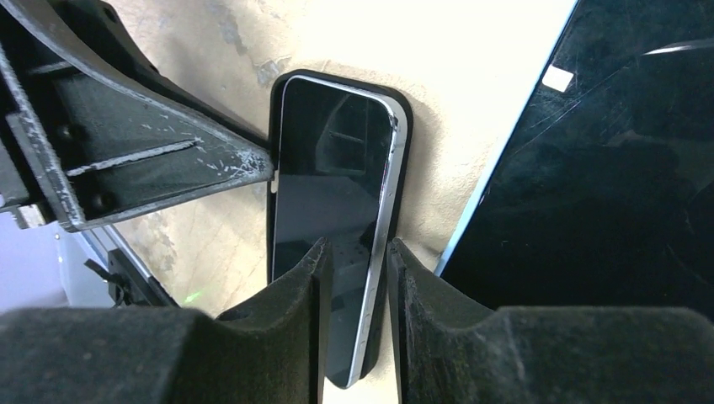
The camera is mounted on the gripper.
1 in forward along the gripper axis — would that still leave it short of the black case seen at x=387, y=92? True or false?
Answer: True
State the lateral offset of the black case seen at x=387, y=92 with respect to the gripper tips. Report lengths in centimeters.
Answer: Right 1.1 cm
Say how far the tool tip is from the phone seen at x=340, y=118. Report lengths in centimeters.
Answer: Approx. 5.3 cm
